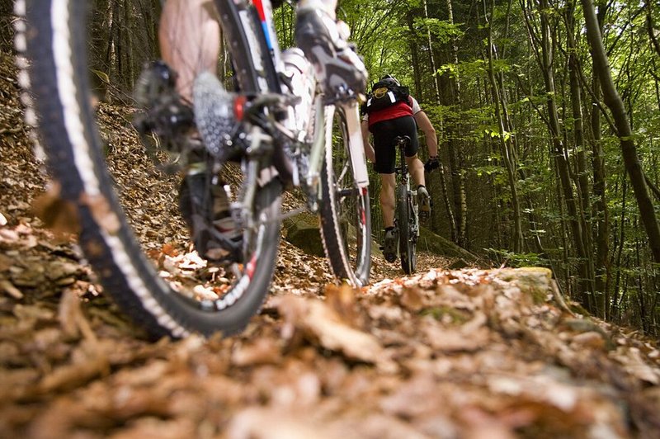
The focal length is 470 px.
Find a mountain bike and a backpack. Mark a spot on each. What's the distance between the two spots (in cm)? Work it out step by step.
Mountain bike: pixel (406, 210), depth ~ 358.6 cm
Backpack: pixel (385, 96), depth ~ 362.6 cm
Difference across the image ~ 88.9 cm
Depth difference = 362.6 - 358.6 = 4.0 cm
Straight-line distance = sqrt(difference across the image**2 + depth difference**2) = sqrt(88.9**2 + 4.0**2) = 89.0 cm
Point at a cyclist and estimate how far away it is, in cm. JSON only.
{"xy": [386, 153], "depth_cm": 372.6}
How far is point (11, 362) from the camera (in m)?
1.17
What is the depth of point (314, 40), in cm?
181.4
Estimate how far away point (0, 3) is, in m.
3.85
